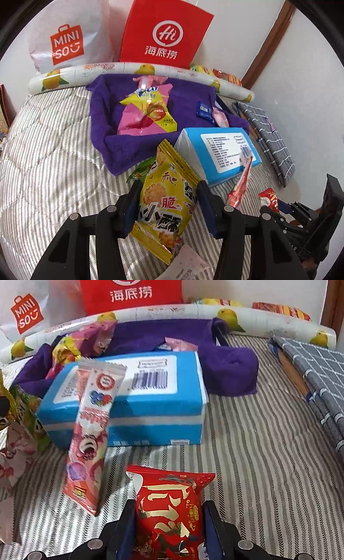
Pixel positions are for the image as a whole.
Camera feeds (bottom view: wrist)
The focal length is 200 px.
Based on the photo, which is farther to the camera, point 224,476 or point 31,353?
point 31,353

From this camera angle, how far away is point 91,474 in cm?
14.5

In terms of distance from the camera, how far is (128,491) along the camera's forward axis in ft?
0.535

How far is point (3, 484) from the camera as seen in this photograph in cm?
16.1

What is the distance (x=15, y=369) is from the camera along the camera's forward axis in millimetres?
390

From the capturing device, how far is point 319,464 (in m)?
0.174

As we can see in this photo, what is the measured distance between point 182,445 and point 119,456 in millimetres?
62

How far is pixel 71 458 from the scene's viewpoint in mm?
141

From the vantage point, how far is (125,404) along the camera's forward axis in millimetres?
164

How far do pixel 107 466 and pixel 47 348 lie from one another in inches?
11.75

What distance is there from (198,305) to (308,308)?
410mm

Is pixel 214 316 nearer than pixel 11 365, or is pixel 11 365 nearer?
pixel 214 316

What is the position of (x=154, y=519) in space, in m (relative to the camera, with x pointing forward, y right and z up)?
(0.094, -0.009, -0.050)

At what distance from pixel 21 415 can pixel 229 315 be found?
0.398 meters

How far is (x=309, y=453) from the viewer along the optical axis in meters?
0.187

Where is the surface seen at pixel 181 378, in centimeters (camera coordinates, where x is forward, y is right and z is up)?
(17.8, 0.8, 3.7)

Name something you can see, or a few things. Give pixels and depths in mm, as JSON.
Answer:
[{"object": "red snack packet", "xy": [169, 519], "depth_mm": 93}]

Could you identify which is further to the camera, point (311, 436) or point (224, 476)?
point (311, 436)
